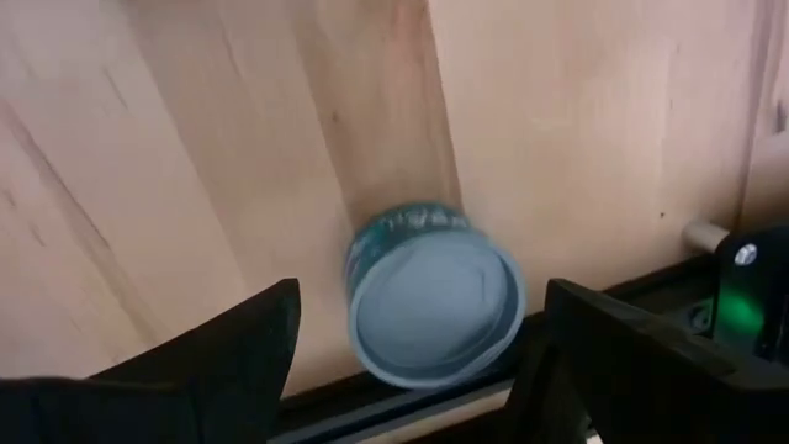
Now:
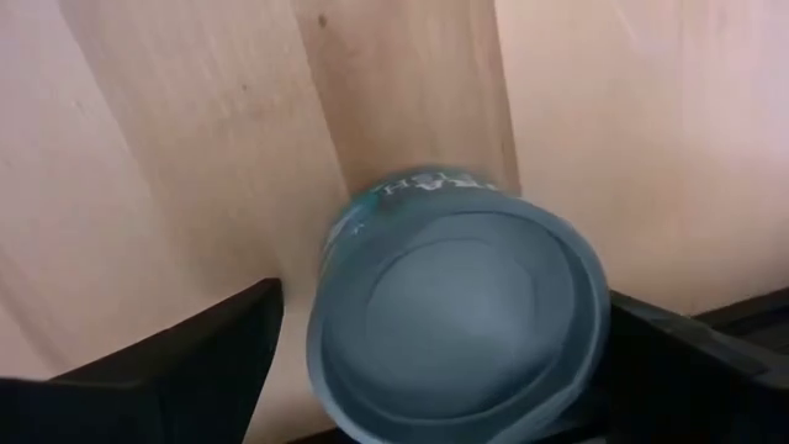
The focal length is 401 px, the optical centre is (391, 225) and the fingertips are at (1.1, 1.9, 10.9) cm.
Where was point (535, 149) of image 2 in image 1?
[473, 184]
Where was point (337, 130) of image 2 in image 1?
[344, 183]
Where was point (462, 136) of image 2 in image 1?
[425, 179]
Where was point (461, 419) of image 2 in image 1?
[440, 363]
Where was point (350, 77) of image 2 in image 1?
[353, 150]
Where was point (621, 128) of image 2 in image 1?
[531, 170]
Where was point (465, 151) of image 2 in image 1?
[426, 186]
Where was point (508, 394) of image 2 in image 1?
[466, 347]
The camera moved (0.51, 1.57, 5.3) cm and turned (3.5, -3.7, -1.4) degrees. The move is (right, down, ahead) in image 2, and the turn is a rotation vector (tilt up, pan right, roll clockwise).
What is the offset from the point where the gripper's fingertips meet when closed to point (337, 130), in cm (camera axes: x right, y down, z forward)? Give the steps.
Match in image 1: (344, 183)
Lens distortion: small
Without the rotation = (344, 183) rotated by (-3.5, 3.7, 1.4) degrees = (371, 207)
Parallax in y = 207 - 130 = 77 px
Pixels from centre = 207 - 225 = -18 px
Depth = (focal length * move down - pixels from centre * move ahead) / parallax = (401 * 1.57 - (-18) * 5.3) / 77 = (629.57 - (-95.4)) / 77 = 724.97 / 77 = 9.4 cm
Right of the camera = (x - centre x) * depth / focal length = (337 - 391) * 9.4 / 401 = -1.3 cm
Down from the camera = (y - centre y) * depth / focal length = (130 - 225) * 9.4 / 401 = -2.2 cm
Offset = (right, down, depth) - fingertips = (-1.3, -2.2, 9.4) - (1.1, 1.9, 10.9) = (-2.4, -4.1, -1.5) cm
If I closed now, would that point be between the fingertips? no
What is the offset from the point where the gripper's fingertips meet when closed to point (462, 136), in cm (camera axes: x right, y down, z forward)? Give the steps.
Match in image 1: (425, 179)
Lens distortion: small
Without the rotation = (425, 179) rotated by (-3.5, 3.7, 1.4) degrees = (452, 205)
Parallax in y = 205 - 136 = 69 px
Pixels from centre = 205 - 225 = -20 px
Depth = (focal length * move down - pixels from centre * move ahead) / parallax = (401 * 1.57 - (-20) * 5.3) / 69 = (629.57 - (-106)) / 69 = 735.57 / 69 = 10.7 cm
Right of the camera = (x - centre x) * depth / focal length = (462 - 391) * 10.7 / 401 = 1.9 cm
Down from the camera = (y - centre y) * depth / focal length = (136 - 225) * 10.7 / 401 = -2.4 cm
Offset = (right, down, depth) - fingertips = (1.9, -2.4, 10.7) - (1.1, 1.9, 10.9) = (0.8, -4.3, -0.2) cm
If I closed now, would that point be between the fingertips? no
